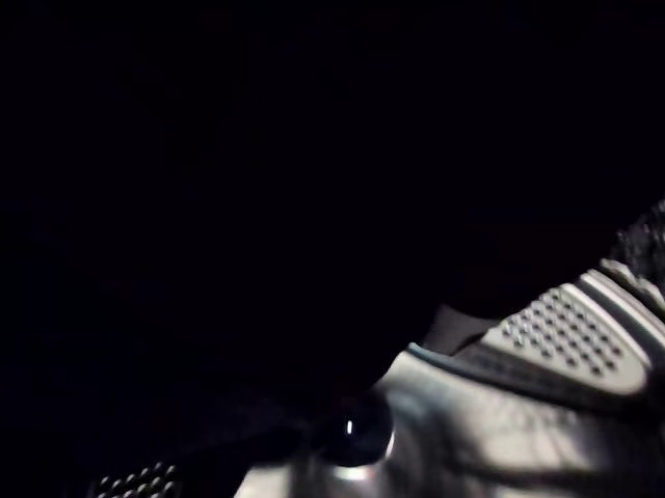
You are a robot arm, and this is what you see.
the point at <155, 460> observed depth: 3.2 inches
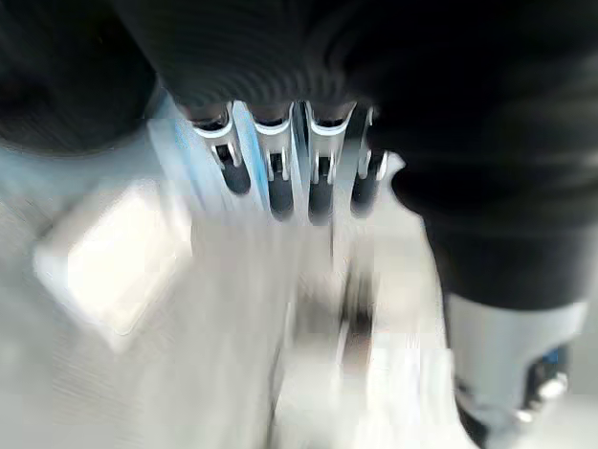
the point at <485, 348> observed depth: 5.1 inches
